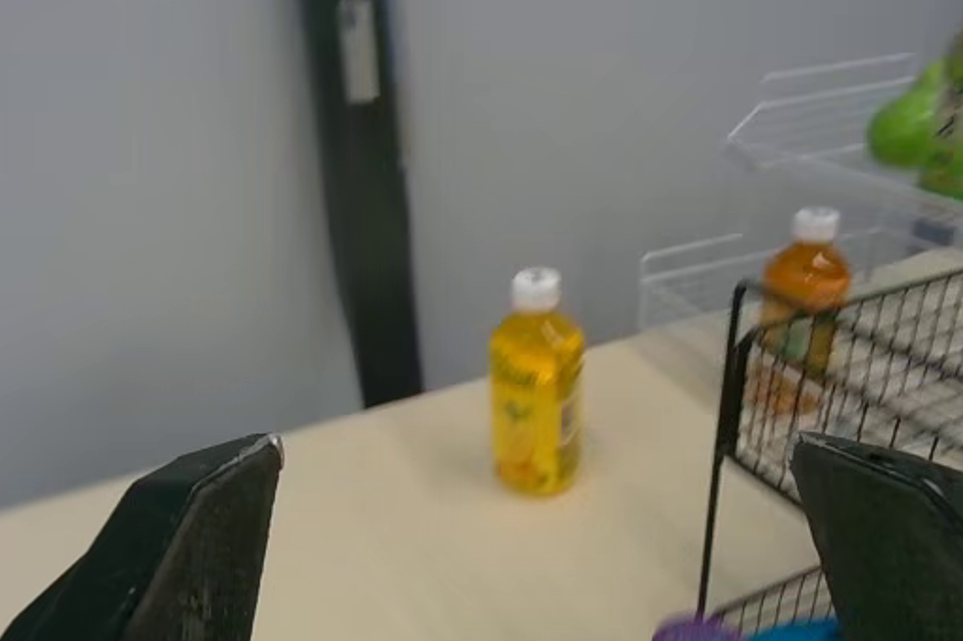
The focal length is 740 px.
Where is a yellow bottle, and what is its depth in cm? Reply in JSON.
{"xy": [536, 347], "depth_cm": 46.8}
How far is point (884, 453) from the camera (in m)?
0.085
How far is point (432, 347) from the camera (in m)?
0.807
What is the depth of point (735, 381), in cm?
27.6
